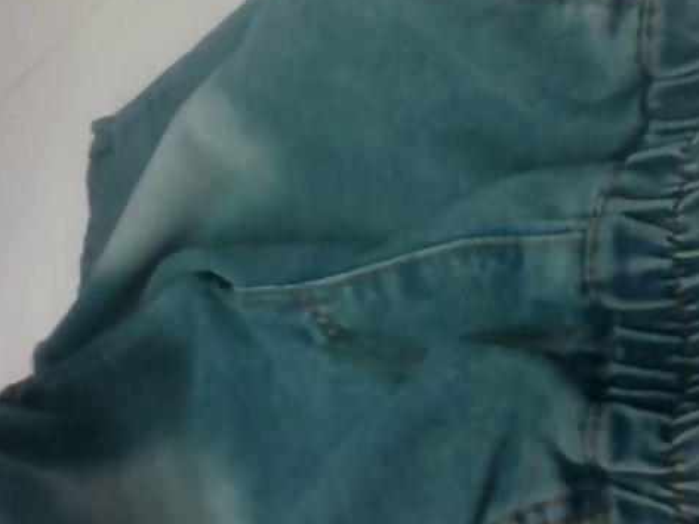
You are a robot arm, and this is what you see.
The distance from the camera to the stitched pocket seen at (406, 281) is 316 millimeters.
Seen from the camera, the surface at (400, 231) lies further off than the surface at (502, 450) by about 54 millimeters.
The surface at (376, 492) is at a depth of 317 millimeters.
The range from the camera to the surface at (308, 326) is 358 millimeters.
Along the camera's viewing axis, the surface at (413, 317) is 315 millimeters out.
